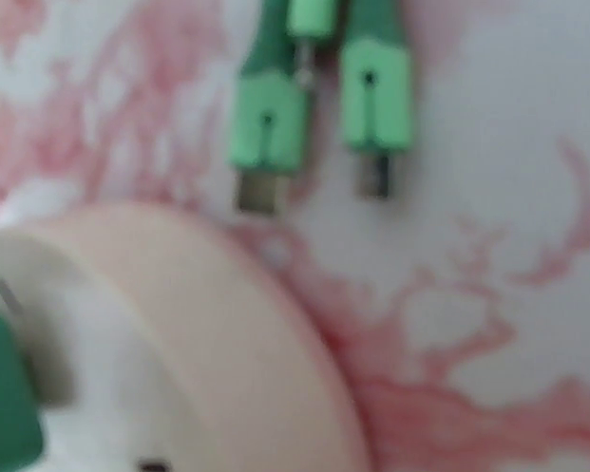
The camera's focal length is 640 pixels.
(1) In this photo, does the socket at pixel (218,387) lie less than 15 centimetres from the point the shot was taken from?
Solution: yes
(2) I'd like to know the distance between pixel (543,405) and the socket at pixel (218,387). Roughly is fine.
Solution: approx. 4 centimetres
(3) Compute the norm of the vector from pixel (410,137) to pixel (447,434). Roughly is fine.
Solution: approx. 4 centimetres
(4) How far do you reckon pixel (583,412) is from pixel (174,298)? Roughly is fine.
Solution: approx. 6 centimetres
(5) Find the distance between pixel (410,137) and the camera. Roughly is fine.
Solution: approx. 8 centimetres
